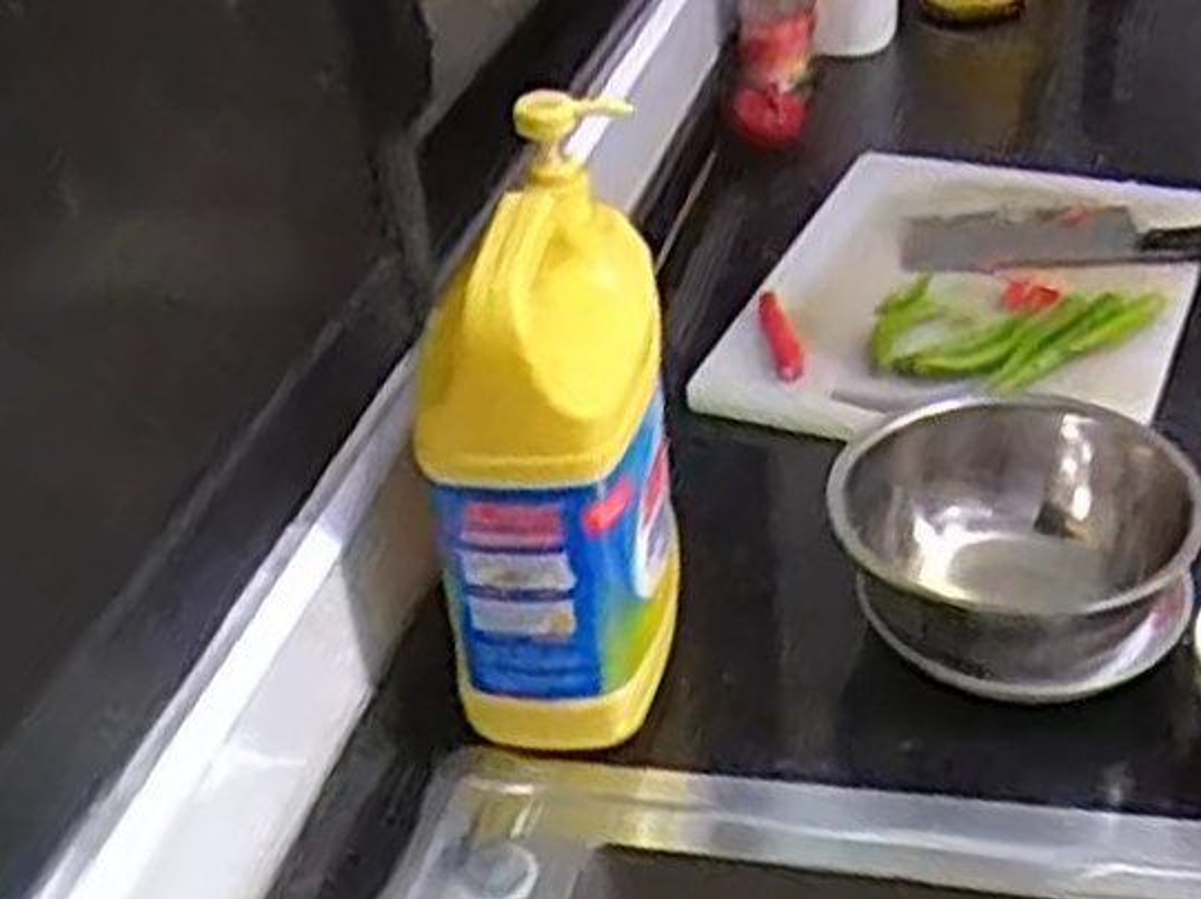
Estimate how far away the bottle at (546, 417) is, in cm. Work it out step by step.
Endpoints: (521, 97), (571, 750)
Real size ≈ 32.3 cm
Apparent size = √((571 - 521)² + (750 - 97)²) = 655 px
Focal length ≈ 1660 px
Depth = focal length × real size / apparent size = 1660 × 32.3 / 655 = 81.9 cm
